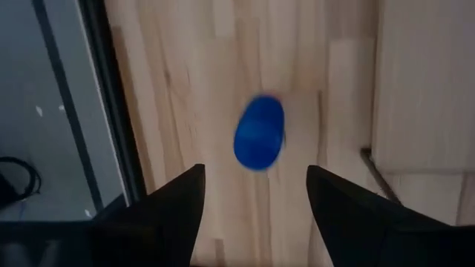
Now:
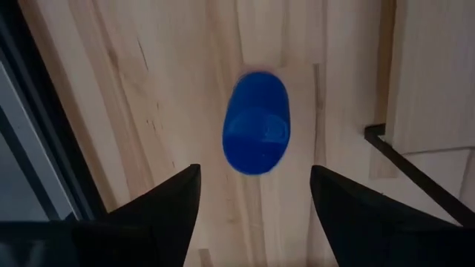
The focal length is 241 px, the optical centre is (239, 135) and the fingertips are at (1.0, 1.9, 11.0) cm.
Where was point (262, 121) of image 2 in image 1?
[265, 130]
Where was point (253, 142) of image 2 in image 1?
[256, 144]
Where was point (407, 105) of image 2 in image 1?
[386, 131]
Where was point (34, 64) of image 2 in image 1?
[115, 77]
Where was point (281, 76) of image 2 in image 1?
[289, 99]
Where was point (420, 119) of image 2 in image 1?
[398, 143]
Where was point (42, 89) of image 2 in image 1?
[117, 95]
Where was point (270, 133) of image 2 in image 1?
[269, 138]
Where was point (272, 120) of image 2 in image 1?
[272, 129]
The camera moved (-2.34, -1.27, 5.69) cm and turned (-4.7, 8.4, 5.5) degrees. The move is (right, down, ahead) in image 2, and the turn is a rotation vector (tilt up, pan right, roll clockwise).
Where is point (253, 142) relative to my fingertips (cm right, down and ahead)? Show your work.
In image 1: (256, 144)
Lens distortion: small
With the camera's turn undone = (256, 144) rotated by (4.7, -8.4, -5.5) degrees = (220, 124)
Shift in x = 220 − 253 = -33 px
Pixels from centre = 220 − 239 = -19 px
Depth = (focal length × move right − pixels from centre × move ahead) / shift = (241 × (-2.34) − (-19) × 5.69) / (-33) = (-563.94 − (-108.11)) / (-33) = -455.83 / (-33) = 13.8 cm
Right of the camera = (x − centre x) × depth / focal length = (253 − 239) × 13.8 / 241 = 0.8 cm
Down from the camera = (y − centre y) × depth / focal length = (142 − 135) × 13.8 / 241 = 0.4 cm
From the fingertips = (right, down, depth) − fingertips = (0.8, 0.4, 13.8) − (1.0, 1.9, 11.0) = (-0.2, -1.5, 2.8) cm
If I closed now, would that point be between the fingertips? no
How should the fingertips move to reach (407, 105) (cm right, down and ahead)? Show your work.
In image 1: (386, 131)
Lens distortion: small
With the camera's turn undone = (386, 131) rotated by (4.7, -8.4, -5.5) degrees = (340, 101)
Shift in x = 340 − 407 = -67 px
Pixels from centre = 340 − 239 = 101 px
Depth = (focal length × move right − pixels from centre × move ahead) / shift = (241 × (-2.34) − 101 × 5.69) / (-67) = (-563.94 − 574.69) / (-67) = -1138.63 / (-67) = 17.0 cm
Right of the camera ≈ 12.0 cm
Down from the camera ≈ -2.2 cm
From the fingertips = (right, down, depth) − fingertips = (12.0, -2.2, 17.0) − (1.0, 1.9, 11.0) = (11.0, -4.1, 6.0) cm
If I closed now, would that point be between the fingertips? no
